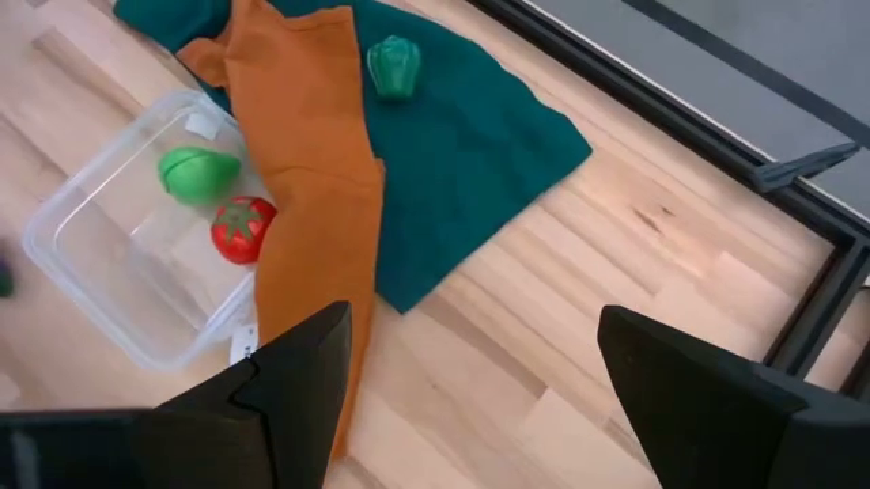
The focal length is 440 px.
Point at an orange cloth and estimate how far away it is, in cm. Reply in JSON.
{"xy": [282, 61], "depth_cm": 39.4}
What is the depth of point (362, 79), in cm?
42.2
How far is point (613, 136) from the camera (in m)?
0.40
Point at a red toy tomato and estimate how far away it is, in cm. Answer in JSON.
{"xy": [246, 216], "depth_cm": 33.6}
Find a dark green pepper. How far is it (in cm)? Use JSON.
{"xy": [394, 60], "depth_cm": 38.4}
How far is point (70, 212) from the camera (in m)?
0.33
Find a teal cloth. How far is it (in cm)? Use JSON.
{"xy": [476, 147], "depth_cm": 39.8}
